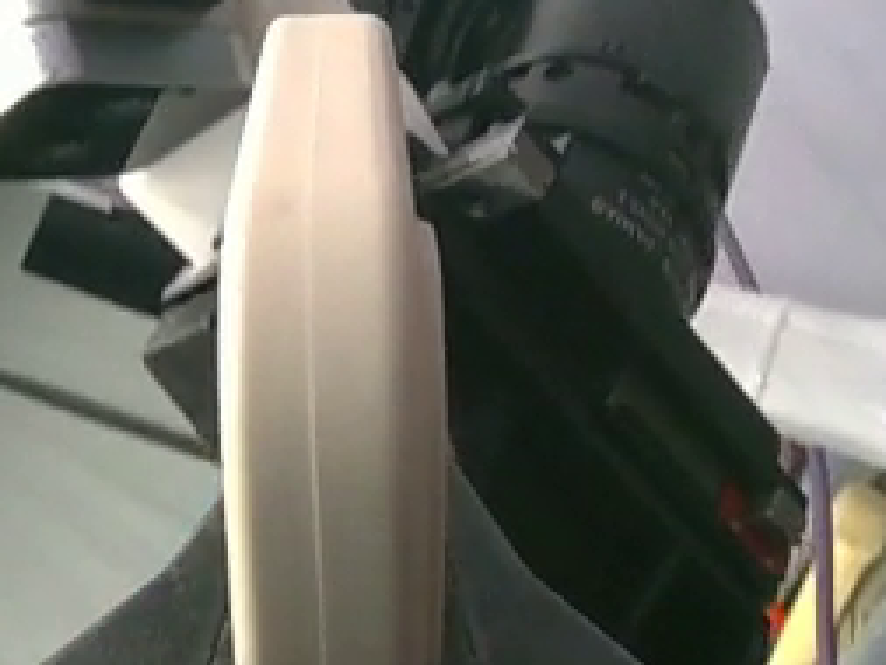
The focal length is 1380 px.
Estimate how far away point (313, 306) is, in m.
0.082
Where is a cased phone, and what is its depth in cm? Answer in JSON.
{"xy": [334, 299], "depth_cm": 8.2}
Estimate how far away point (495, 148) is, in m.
0.204
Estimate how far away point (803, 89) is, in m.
0.776
